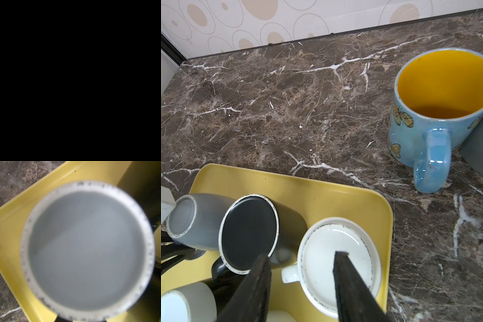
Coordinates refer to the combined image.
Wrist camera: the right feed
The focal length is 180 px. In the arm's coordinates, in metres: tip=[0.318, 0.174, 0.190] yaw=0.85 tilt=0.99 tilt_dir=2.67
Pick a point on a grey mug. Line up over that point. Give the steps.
Grey mug: at (201, 220)
Spot straight below the gripper: (347, 260)
Offset right in the image ≈ -0.166 m
Offset up in the image ≈ 0.043 m
Image right, in the arm's axes = (cos(yaw), sin(yaw)) = (cos(0.85), sin(0.85)) = (0.660, 0.751)
Image up, in the arm's axes = (-sin(yaw), cos(yaw)) = (-0.751, 0.660)
Move = offset right × image right + offset up × image up = -0.166 × (0.660, 0.751) + 0.043 × (-0.751, 0.660) = (-0.142, -0.096) m
Target = tip + move = (0.318, 0.174) + (-0.142, -0.096) = (0.176, 0.078) m
Length of the move = √((-0.142)² + (-0.096)²) = 0.171 m
Lined up before moving (within 0.02 m)? 0.171 ≥ 0.02, so no
